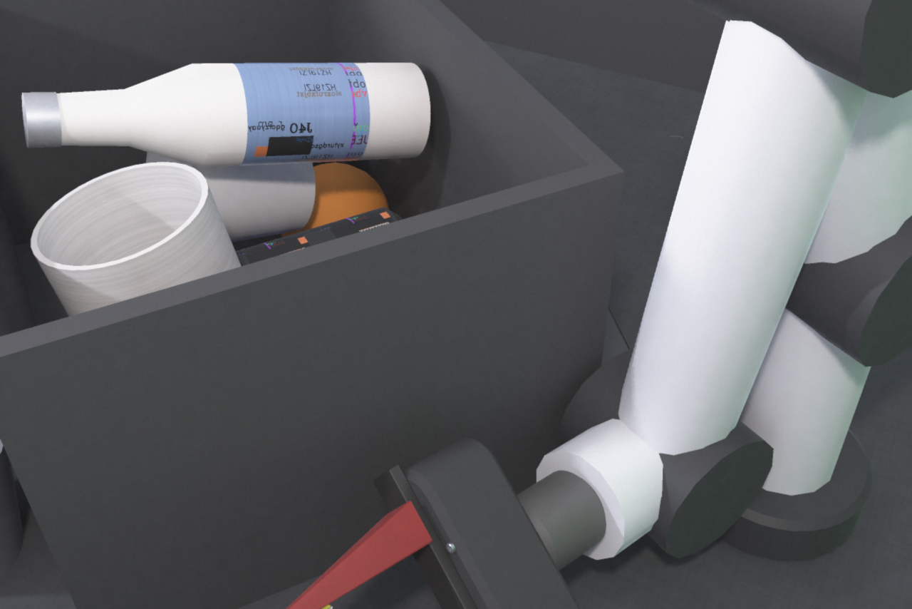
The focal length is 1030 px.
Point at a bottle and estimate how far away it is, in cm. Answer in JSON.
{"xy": [246, 114], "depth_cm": 59.1}
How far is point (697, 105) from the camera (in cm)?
96.7
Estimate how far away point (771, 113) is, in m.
0.386
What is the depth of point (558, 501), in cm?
50.3
